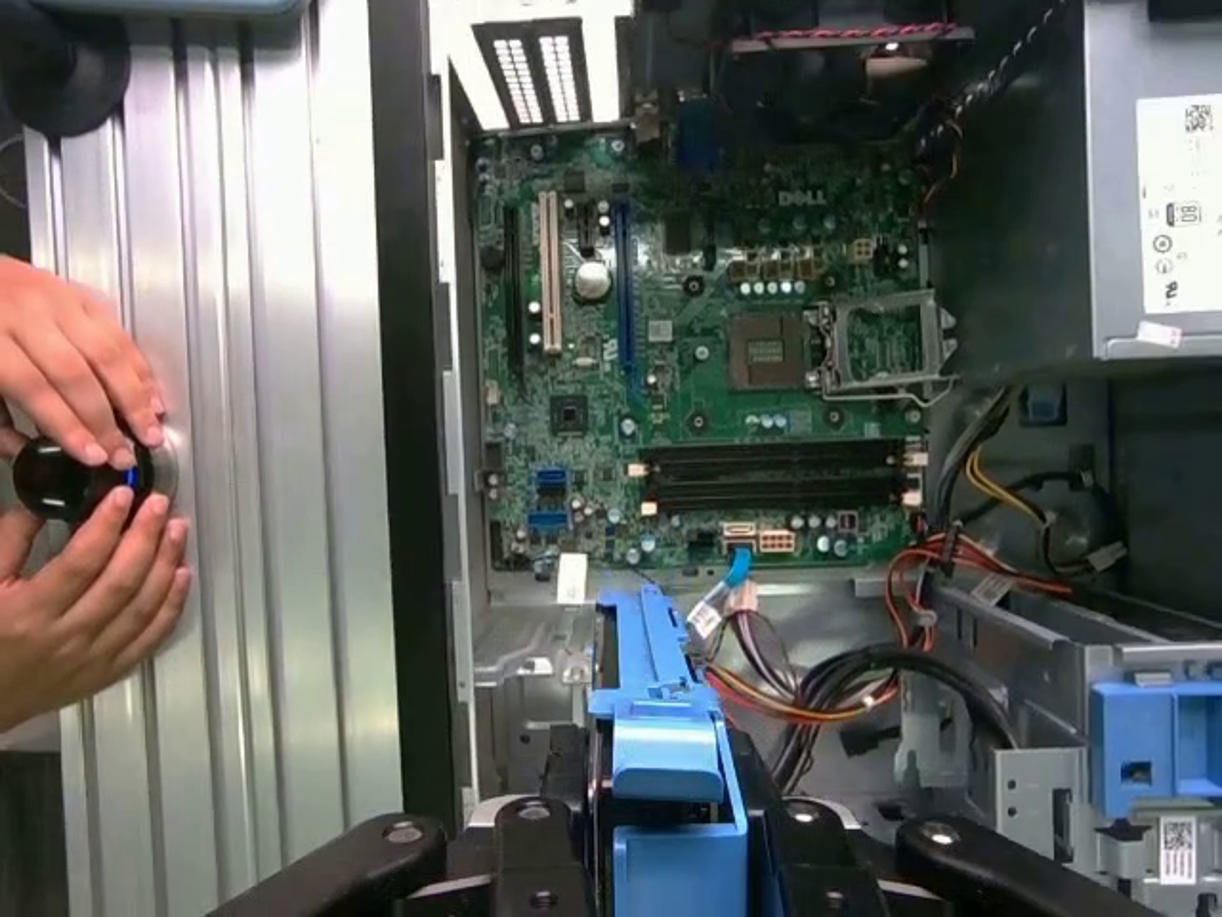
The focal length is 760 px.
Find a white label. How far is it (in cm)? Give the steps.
Location: (1177, 128)
Endpoints: (1179, 98), (1179, 312)
Size in pixels = 312 - 98 = 214 px
Physical size ~ 7.7 cm
Depth = focal length * physical size / size in pixels = 760 * 7.7 / 214 = 27.3 cm
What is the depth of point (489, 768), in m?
0.419
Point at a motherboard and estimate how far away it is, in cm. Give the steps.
Location: (715, 354)
Endpoints: (709, 174), (718, 558)
Size in pixels = sqrt((718 - 709)**2 + (558 - 174)**2) = 384 px
Physical size ~ 21.2 cm
Depth = focal length * physical size / size in pixels = 760 * 21.2 / 384 = 42.0 cm
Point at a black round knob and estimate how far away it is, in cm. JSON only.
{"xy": [62, 488], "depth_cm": 40.1}
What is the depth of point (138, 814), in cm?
45.2
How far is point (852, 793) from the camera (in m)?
0.438
